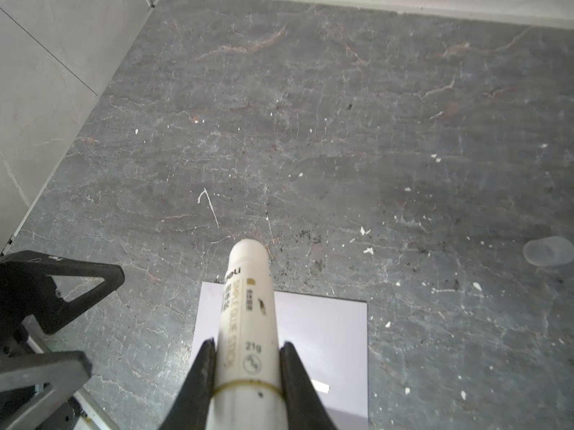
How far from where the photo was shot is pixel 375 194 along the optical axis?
1.119ft

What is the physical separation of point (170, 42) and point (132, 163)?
0.882 ft

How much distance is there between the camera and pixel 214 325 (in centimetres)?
31.9

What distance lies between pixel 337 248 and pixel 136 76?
1.709ft

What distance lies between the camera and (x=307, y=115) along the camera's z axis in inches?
15.23

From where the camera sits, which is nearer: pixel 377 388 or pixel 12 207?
pixel 377 388

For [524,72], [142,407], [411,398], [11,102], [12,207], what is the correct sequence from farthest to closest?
[12,207]
[11,102]
[524,72]
[142,407]
[411,398]

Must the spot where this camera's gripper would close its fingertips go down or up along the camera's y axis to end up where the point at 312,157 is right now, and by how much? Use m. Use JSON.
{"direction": "up", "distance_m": 0.130}

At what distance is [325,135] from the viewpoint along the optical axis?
373mm

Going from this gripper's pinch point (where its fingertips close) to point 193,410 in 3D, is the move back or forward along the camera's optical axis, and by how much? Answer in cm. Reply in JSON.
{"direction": "back", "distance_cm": 3.5}

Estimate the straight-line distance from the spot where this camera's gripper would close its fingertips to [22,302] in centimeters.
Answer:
20.0

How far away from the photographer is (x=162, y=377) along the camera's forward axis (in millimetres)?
308

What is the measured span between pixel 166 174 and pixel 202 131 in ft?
0.312

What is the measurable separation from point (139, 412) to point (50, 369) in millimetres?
286

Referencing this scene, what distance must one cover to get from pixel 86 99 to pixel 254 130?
466mm

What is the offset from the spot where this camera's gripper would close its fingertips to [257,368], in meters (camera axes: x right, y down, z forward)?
(0.006, -0.004, -0.016)

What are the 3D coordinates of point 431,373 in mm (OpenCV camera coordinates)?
(149, 158, 283)

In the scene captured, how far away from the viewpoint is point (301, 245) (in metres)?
0.334

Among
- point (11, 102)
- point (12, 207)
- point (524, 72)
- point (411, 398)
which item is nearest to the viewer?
point (411, 398)

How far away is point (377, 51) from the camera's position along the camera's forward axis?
0.400 metres

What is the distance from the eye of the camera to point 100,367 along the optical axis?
320mm

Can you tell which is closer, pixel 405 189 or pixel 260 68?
pixel 405 189

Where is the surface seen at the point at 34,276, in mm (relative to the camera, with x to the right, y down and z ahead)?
(-192, 44, 156)

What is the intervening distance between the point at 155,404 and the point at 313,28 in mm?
601

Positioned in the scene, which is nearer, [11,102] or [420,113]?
[420,113]

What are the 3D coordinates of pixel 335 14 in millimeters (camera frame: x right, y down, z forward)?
(78, -323, 432)

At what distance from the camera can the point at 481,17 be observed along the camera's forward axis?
1.295 ft
